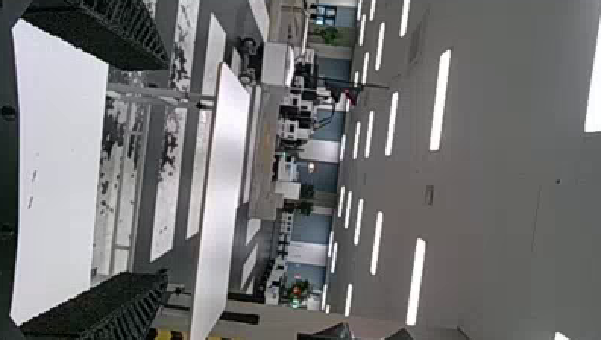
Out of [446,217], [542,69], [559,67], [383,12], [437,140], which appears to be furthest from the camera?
[383,12]

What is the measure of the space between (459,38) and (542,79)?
176.9 cm

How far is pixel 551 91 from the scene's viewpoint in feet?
7.52

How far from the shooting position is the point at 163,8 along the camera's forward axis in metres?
2.08

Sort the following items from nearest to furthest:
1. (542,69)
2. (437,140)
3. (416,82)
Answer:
(542,69) → (437,140) → (416,82)

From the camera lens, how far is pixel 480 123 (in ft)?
10.45

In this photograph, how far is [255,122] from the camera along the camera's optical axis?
241.25 inches

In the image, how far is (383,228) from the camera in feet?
19.84

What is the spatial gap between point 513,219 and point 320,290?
812.0 centimetres

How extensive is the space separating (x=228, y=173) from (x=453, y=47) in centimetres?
369.9

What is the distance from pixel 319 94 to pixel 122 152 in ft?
27.09

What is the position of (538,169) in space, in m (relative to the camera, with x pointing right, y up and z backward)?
(1.661, 0.004, -2.312)

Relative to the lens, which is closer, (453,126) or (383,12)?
(453,126)

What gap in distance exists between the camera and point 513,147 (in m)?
2.61

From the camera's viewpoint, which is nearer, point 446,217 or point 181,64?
point 181,64

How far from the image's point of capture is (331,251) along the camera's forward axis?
9821mm

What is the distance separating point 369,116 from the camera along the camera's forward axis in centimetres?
819.9

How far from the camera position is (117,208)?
1821mm

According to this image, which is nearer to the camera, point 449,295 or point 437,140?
point 449,295

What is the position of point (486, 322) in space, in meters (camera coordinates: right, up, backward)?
(1.503, -1.237, -2.660)

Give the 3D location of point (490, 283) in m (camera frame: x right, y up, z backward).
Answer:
(1.542, -0.919, -2.668)

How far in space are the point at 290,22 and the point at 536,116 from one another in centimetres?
557.1

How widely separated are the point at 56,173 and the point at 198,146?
9.186 feet
